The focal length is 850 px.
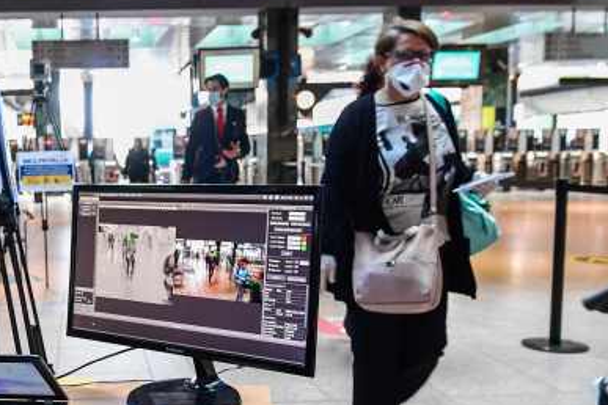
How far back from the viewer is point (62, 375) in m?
1.88

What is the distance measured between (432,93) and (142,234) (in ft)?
5.23

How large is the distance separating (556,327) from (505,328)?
56 cm

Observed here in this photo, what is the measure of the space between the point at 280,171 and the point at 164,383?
9.54m

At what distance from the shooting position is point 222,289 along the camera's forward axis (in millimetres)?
1656

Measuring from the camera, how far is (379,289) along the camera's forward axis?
2837mm

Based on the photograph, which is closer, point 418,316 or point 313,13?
point 418,316

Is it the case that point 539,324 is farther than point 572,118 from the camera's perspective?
No

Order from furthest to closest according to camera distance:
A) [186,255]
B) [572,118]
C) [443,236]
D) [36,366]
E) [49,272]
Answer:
1. [572,118]
2. [49,272]
3. [443,236]
4. [186,255]
5. [36,366]

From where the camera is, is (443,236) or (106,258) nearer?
(106,258)

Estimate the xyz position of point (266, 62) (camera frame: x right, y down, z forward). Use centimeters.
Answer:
(-52, -183, 1126)

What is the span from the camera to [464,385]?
13.9 feet

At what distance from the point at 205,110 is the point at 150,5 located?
147 inches

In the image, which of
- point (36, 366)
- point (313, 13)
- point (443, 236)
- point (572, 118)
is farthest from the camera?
point (572, 118)

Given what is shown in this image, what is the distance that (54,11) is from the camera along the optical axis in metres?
10.7

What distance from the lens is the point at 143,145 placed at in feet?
51.6

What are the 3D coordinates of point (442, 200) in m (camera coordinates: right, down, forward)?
(0.46, 0.00, 2.99)

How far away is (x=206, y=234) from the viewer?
1678 mm

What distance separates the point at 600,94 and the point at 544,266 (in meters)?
14.6

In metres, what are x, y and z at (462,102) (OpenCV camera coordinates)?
(4.07, -2.58, 23.25)

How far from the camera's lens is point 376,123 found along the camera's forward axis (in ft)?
9.59

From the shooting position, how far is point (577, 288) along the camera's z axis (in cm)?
705

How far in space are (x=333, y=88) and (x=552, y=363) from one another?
51.7 ft
